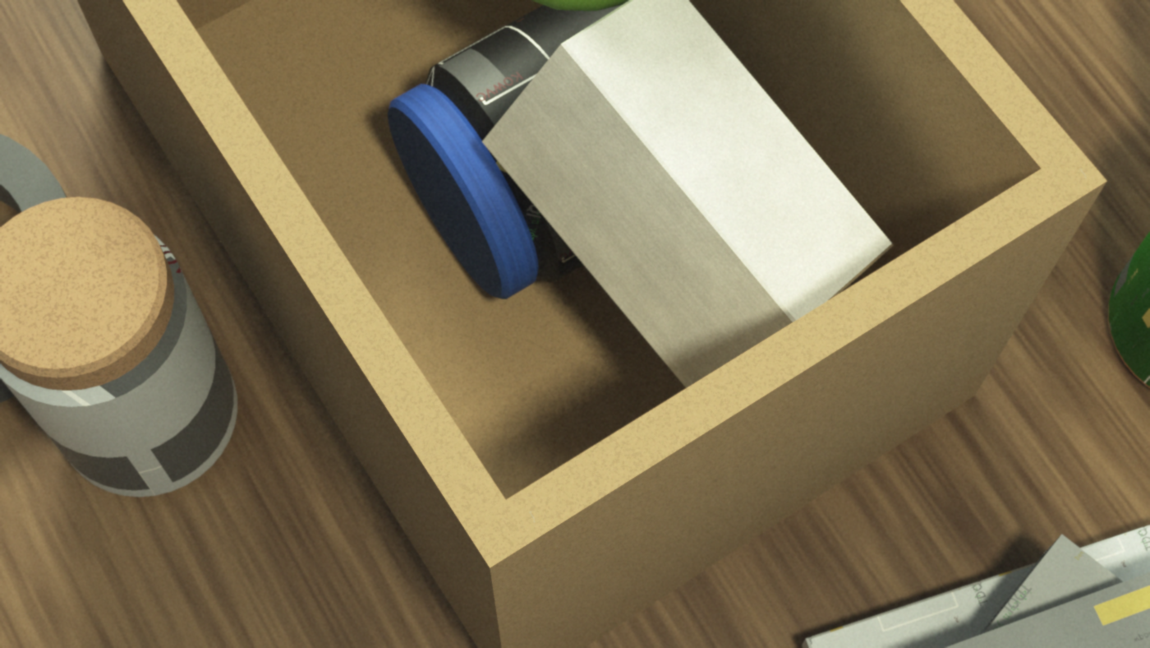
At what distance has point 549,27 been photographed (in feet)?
1.987

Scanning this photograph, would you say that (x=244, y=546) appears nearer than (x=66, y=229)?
No

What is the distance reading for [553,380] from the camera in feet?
2.113

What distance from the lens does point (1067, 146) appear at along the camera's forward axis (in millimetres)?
493

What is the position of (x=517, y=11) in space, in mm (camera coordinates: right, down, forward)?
(-23, -123, 704)

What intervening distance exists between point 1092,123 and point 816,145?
0.447 ft

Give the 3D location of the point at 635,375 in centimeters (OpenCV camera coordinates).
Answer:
(2.2, 1.9, 64.5)

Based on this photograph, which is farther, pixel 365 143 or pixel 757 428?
pixel 365 143

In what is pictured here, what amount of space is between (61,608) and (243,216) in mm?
172

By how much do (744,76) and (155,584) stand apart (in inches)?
10.57

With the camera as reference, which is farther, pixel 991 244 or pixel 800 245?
pixel 800 245

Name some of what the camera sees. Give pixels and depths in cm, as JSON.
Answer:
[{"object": "jar", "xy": [111, 348], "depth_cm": 52.4}]

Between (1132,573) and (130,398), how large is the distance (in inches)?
13.17

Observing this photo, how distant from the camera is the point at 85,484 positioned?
24.85 inches

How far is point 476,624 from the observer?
56.5cm

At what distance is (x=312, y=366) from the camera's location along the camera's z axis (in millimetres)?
598

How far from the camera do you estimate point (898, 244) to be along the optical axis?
1.977ft

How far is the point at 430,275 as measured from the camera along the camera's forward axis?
66.0 cm
